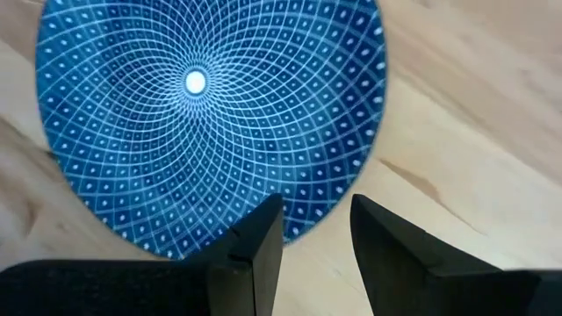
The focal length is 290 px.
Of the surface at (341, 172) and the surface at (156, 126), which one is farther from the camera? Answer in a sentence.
Looking at the surface at (156, 126) and the surface at (341, 172), the one further back is the surface at (156, 126).
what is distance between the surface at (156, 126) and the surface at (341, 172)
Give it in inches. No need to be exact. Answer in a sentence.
The vector from the surface at (156, 126) to the surface at (341, 172) has a length of 5 inches.
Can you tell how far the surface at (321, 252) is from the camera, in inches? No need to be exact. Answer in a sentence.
The distance between the lens and the surface at (321, 252) is 7 inches.
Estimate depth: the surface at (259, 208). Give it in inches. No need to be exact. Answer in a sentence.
Looking through the camera, the surface at (259, 208) is about 4 inches away.
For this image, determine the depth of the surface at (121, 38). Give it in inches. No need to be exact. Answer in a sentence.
The range from the camera to the surface at (121, 38) is 7 inches.
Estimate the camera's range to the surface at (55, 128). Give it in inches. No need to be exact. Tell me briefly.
The surface at (55, 128) sits 8 inches from the camera.
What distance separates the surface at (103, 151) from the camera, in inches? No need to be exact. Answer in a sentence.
The distance between the lens and the surface at (103, 151) is 8 inches.
